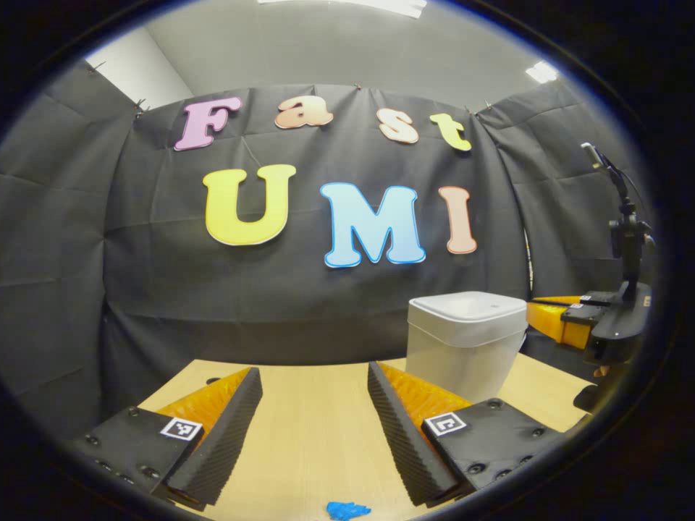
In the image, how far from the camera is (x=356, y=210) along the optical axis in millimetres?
798

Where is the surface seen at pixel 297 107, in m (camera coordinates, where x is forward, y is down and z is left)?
(0.792, -0.767, 0.175)

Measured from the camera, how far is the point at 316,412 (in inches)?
18.07

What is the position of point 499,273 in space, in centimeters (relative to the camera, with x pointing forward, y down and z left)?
(92.7, 5.8, -73.2)

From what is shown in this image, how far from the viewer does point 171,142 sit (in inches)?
26.60

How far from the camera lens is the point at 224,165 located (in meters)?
0.719

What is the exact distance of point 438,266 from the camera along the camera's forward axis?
2.853 feet

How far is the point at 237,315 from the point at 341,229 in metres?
0.498

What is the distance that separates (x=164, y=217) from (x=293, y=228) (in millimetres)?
521

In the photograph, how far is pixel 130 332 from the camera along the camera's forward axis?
24.39 inches

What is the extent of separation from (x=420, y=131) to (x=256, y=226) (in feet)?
2.864

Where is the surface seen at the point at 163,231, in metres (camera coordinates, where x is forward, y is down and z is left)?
(0.668, -0.137, 0.684)

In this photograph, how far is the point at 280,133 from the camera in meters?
0.769

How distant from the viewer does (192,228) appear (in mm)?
691

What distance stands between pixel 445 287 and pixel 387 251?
304mm

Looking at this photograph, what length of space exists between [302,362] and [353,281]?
381mm

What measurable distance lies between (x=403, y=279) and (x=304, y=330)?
1.319 ft

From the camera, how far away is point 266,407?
461 mm
